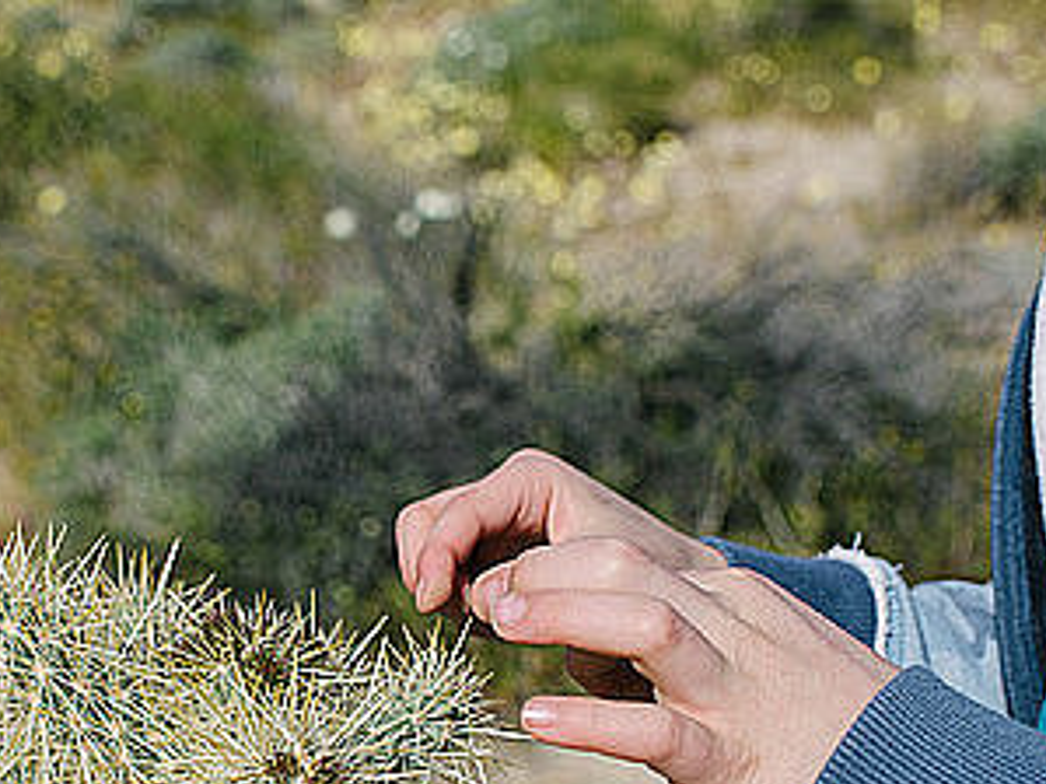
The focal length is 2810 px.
Query: Looking at this photo, what's the depth of the green shrub @ [592, 393]?
Result: Roughly 7.0 feet
